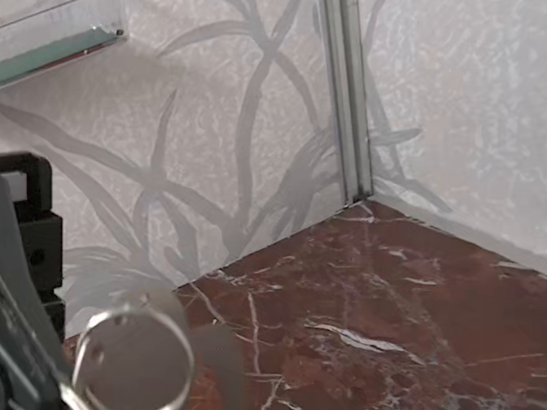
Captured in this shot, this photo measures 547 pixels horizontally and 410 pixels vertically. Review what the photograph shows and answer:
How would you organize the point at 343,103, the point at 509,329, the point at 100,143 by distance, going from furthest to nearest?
the point at 343,103 → the point at 100,143 → the point at 509,329

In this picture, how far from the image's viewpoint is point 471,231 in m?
0.769

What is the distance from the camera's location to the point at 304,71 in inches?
33.55

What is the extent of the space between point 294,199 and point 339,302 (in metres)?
0.254

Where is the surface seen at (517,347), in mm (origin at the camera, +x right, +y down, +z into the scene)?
(202, 124, 594)

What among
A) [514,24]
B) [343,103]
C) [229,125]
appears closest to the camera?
[514,24]

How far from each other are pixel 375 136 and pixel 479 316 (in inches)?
12.74

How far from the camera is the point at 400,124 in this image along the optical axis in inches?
33.27

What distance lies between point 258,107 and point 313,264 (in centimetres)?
22.3

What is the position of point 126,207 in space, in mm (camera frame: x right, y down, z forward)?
(-202, 0, 764)

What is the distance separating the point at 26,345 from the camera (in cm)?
10.6

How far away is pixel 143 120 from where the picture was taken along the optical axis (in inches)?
29.32

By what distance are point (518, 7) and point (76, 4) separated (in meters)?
0.422

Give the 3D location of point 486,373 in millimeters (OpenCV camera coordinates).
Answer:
(172, 142, 569)

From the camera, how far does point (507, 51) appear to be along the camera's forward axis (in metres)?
0.689

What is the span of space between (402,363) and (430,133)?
317mm

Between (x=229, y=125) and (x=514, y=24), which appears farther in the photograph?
(x=229, y=125)

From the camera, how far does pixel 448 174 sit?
807mm

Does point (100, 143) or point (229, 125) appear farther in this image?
point (229, 125)

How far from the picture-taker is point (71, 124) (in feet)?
2.265

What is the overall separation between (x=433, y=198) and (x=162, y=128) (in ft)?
1.181

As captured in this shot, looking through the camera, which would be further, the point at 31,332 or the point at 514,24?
the point at 514,24

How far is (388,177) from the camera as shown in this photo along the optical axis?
895 millimetres
